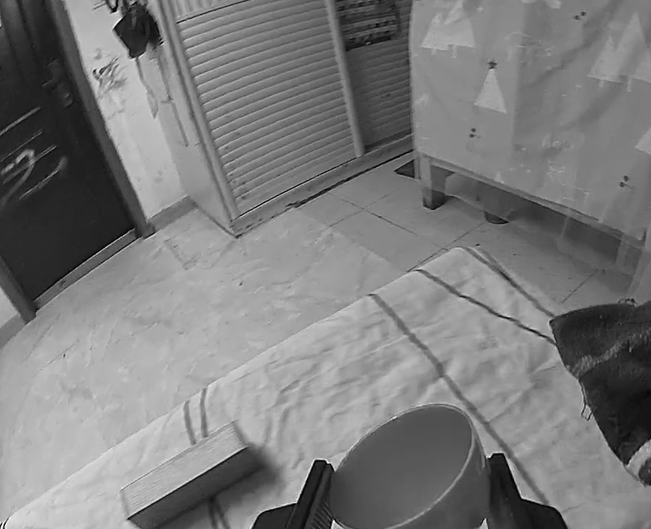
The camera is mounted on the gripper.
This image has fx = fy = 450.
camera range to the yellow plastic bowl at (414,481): 0.10 meters
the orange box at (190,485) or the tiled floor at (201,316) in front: the orange box
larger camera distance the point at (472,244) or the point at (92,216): the point at (92,216)
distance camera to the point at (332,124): 2.11 meters
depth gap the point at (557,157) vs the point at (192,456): 1.00 meters
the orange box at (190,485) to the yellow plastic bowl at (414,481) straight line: 0.17 meters
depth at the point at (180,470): 0.23 meters
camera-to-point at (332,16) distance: 1.85 meters
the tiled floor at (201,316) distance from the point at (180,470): 1.49 meters
